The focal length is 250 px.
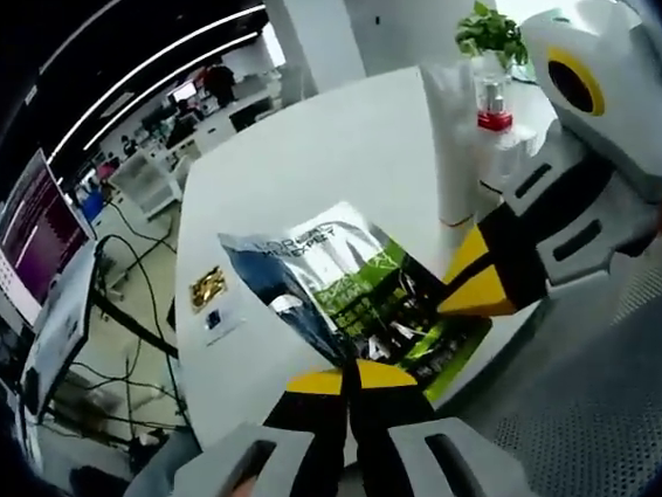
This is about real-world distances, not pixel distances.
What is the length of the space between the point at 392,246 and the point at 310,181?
0.29 metres

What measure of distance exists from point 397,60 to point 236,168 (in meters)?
3.35

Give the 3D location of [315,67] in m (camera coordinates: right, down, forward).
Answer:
(-0.222, -2.111, 2.324)

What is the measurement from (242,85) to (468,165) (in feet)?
12.60

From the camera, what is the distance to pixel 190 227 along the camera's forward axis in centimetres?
48.1

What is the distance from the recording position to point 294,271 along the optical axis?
0.518ft

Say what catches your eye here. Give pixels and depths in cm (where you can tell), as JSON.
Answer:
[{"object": "small gold packet", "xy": [207, 287], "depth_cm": 32.5}, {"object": "clear red-capped bottle", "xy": [492, 116]}, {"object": "potted plant", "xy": [491, 30]}, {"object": "white tube", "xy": [454, 145], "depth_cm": 15.8}]

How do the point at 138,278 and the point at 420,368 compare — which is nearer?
the point at 420,368

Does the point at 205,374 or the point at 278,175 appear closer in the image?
the point at 205,374

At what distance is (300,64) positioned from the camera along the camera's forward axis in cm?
239.5

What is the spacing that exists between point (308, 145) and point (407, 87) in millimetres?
526

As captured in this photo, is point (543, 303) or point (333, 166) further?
point (333, 166)

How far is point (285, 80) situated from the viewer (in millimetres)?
1878

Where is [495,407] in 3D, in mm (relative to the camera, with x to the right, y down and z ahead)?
(122, 121, 127)

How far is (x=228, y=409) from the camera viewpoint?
19.4 centimetres

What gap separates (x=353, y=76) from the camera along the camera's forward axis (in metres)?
2.57

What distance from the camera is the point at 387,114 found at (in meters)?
0.57

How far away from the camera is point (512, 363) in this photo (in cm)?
14.4
